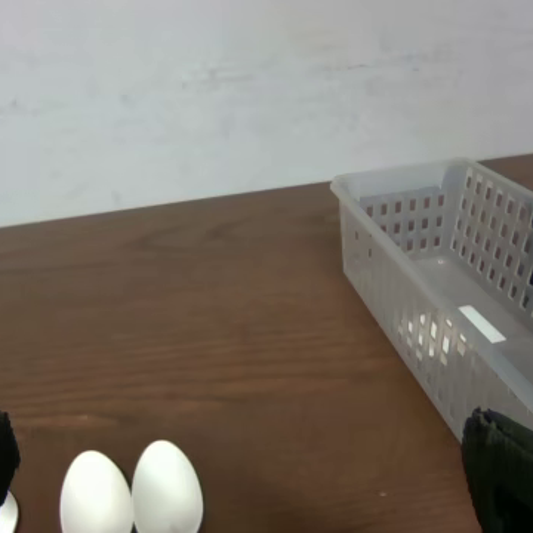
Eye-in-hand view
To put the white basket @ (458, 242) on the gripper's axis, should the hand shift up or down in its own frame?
down
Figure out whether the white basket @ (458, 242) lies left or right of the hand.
right
